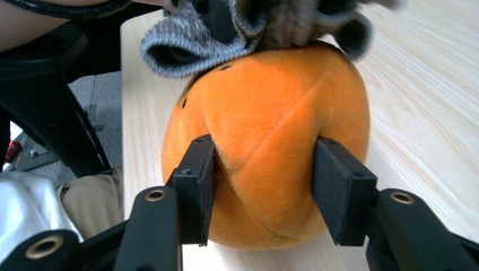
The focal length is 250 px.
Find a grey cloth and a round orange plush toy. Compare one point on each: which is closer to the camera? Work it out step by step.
Grey cloth: pixel (280, 24), depth: about 10.8 cm
Round orange plush toy: pixel (281, 97), depth: about 8.7 cm
Comparison: 8.7 < 10.8
Closer: round orange plush toy
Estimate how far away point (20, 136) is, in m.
1.270
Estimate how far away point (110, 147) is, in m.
1.167
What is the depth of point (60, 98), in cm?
36.4
